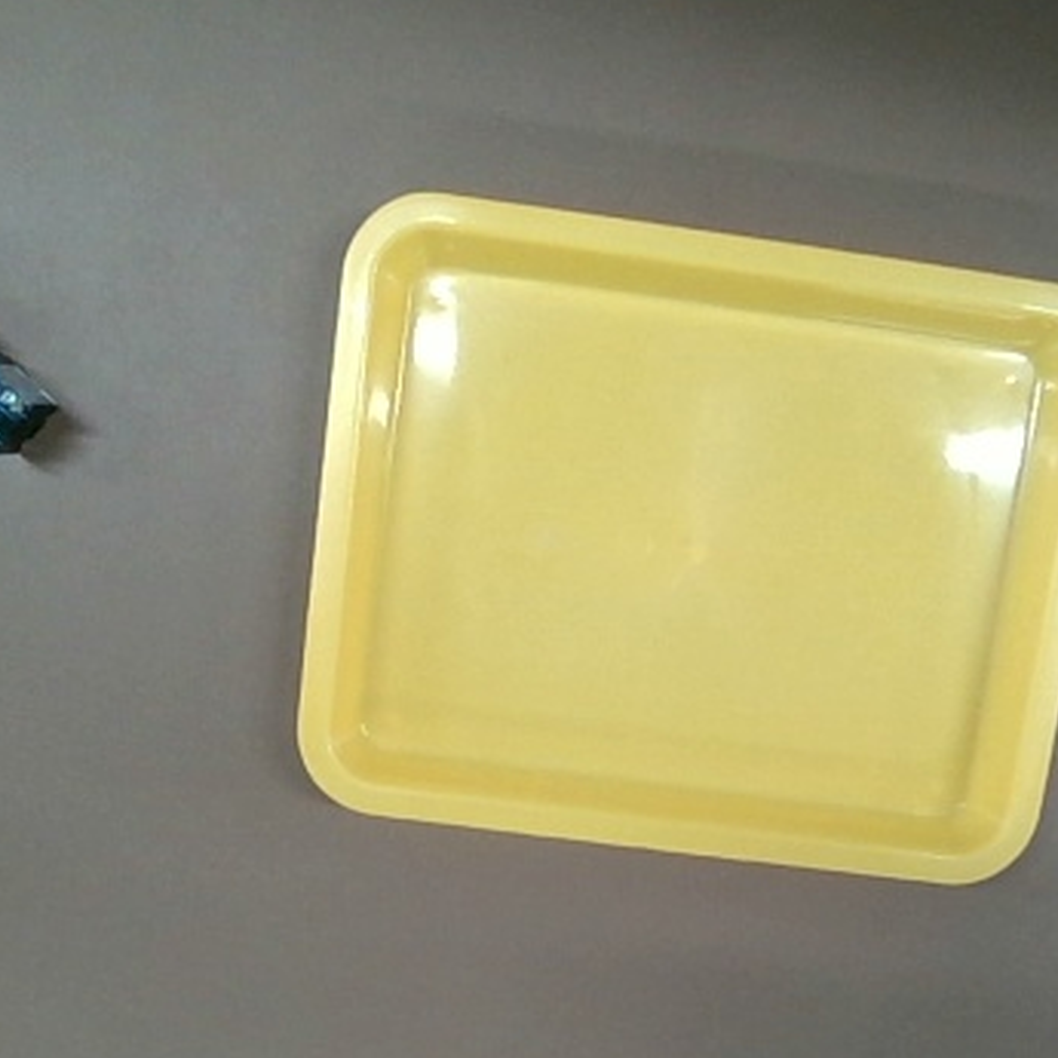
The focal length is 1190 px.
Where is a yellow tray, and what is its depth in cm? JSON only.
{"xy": [706, 535], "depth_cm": 54.1}
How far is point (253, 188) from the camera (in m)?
0.515
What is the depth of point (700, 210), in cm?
52.0
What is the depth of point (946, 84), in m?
0.515
